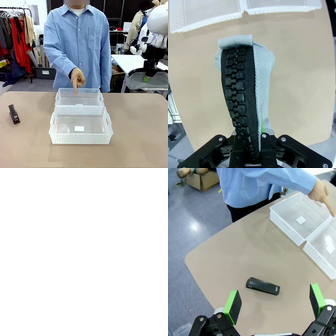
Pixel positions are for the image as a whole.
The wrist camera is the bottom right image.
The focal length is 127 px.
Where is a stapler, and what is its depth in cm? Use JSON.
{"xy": [263, 286], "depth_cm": 41.2}
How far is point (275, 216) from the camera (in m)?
0.542
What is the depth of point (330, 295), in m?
0.480
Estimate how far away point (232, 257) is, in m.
0.493
